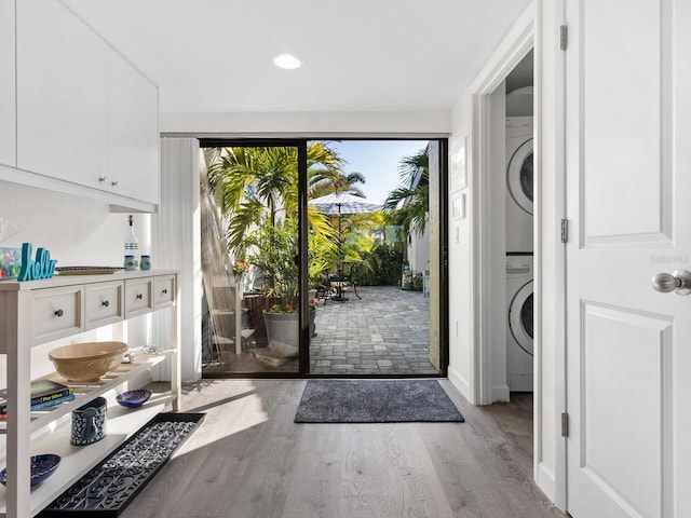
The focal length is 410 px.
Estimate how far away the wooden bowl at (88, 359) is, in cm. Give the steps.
Edges: (48, 354), (127, 349)
Real size ≈ 38.4 cm
Apparent size = √((127 − 48)² + (354 − 349)²) = 79 px
Distance = focal length × real size ÷ apparent size = 410 × 38.4 ÷ 79 = 199.3 cm
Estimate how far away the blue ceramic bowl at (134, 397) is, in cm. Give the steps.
Edges: (116, 399), (152, 393)
Real size ≈ 22.8 cm
Apparent size = √((152 − 116)² + (399 − 393)²) = 36 px
Distance = focal length × real size ÷ apparent size = 410 × 22.8 ÷ 36 = 259.7 cm
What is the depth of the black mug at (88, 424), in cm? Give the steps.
Edges: (88, 402), (88, 445)
Real size ≈ 21.5 cm
Apparent size = 445 − 402 = 43 px
Distance = focal length × real size ÷ apparent size = 410 × 21.5 ÷ 43 = 205.0 cm
